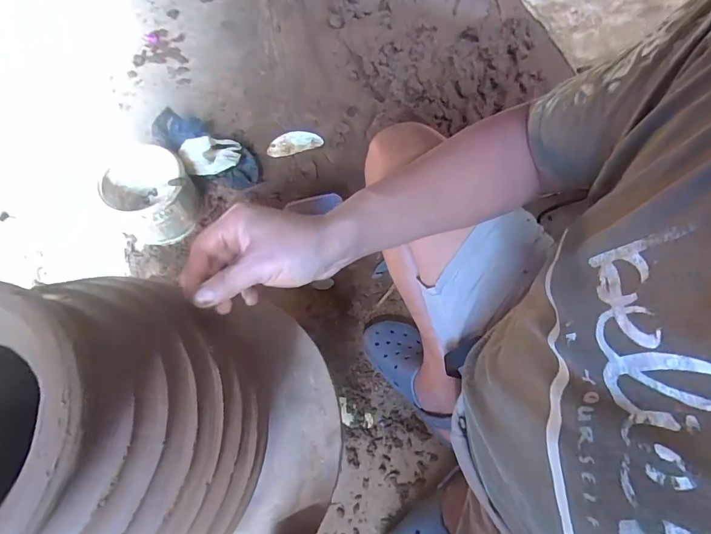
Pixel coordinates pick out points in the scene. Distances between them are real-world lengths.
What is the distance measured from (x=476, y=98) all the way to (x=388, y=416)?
69.7 cm

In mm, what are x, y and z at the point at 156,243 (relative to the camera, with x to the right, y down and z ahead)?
(-444, -53, 883)

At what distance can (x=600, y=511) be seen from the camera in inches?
8.34

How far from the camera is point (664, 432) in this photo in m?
0.190

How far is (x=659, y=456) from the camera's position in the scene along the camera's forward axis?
18.5cm

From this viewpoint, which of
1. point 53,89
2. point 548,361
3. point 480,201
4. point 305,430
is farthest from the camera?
point 53,89

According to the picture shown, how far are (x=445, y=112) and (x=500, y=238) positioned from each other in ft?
1.559

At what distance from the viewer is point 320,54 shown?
3.353 feet

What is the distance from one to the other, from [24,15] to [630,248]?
2104mm

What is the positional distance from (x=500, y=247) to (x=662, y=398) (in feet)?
1.098

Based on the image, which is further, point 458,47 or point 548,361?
point 458,47

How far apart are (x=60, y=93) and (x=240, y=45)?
80.7 cm

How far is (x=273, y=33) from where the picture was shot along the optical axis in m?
1.115

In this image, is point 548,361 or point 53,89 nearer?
point 548,361

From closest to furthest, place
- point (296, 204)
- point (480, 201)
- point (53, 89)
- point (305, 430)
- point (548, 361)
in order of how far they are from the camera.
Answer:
point (548, 361) → point (480, 201) → point (305, 430) → point (296, 204) → point (53, 89)

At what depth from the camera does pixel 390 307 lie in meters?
0.829

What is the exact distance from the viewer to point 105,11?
49.84 inches

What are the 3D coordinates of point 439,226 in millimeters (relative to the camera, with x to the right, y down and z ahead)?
(84, -40, 393)

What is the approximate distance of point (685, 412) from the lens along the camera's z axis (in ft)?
0.604

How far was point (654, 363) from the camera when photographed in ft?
0.652

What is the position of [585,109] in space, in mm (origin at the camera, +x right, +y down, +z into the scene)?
(173, -119, 298)

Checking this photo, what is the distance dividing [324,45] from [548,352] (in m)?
0.997

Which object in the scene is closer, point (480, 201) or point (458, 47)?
point (480, 201)
